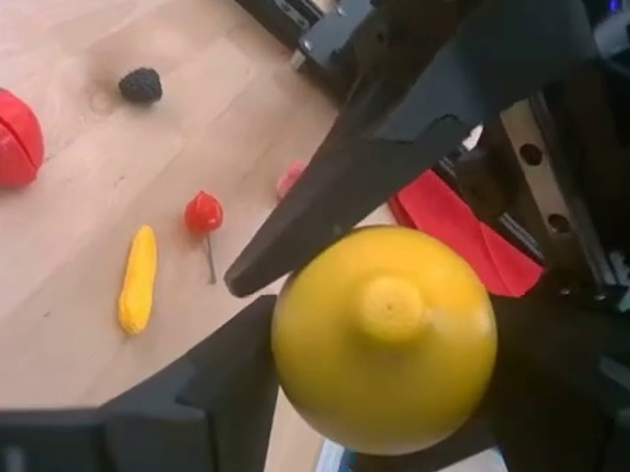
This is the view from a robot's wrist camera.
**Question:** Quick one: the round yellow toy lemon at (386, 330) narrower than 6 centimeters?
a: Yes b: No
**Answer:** a

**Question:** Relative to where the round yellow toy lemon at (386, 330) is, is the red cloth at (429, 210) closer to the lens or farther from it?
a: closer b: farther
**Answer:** b

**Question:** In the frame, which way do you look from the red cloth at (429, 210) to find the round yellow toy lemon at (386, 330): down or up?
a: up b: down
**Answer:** b

